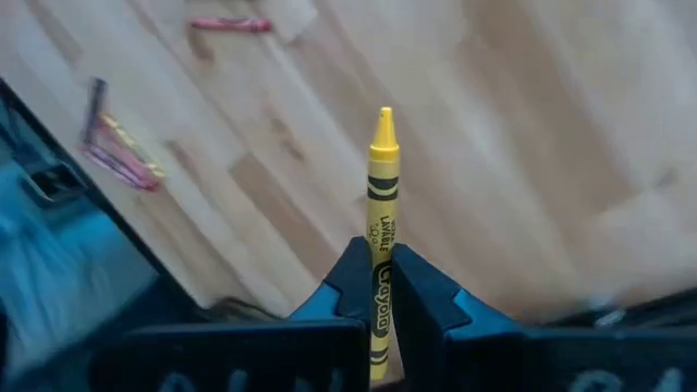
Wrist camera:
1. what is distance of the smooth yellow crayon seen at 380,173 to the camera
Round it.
The z-distance from the camera to the smooth yellow crayon seen at 380,173 is 9 cm.
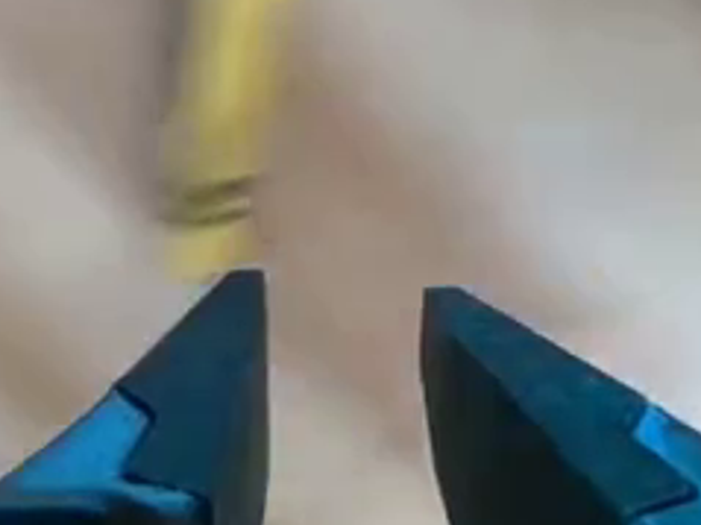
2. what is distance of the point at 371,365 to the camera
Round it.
The z-distance from the camera to the point at 371,365 is 14 cm.
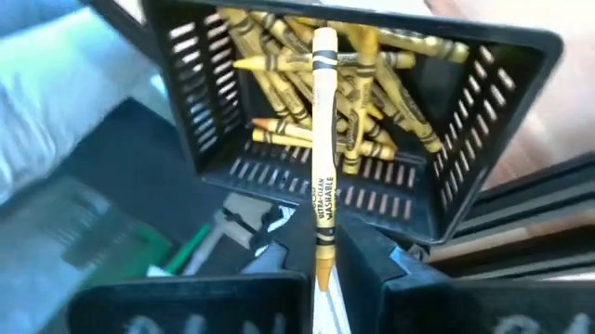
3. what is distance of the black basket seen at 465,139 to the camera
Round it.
The z-distance from the camera to the black basket seen at 465,139 is 15 cm.
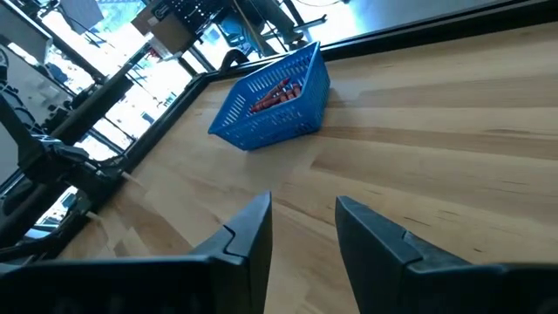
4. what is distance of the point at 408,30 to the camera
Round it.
The z-distance from the camera to the point at 408,30 is 33 cm.
